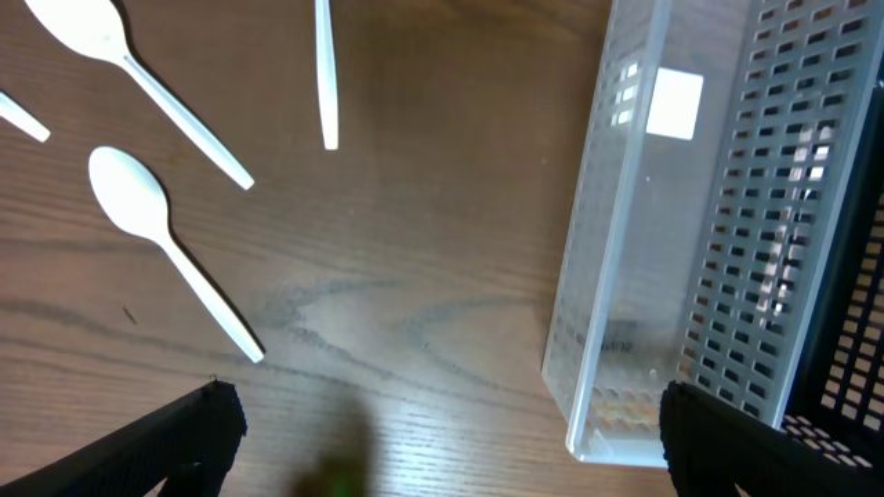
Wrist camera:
Which vertical rule-of-thirds line is the slim white handle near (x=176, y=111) farther from: right or left?
A) left B) right

B) right

Want the slim white handle closer to the image centre? Push it from which side, left or right?
A) right B) left

B) left

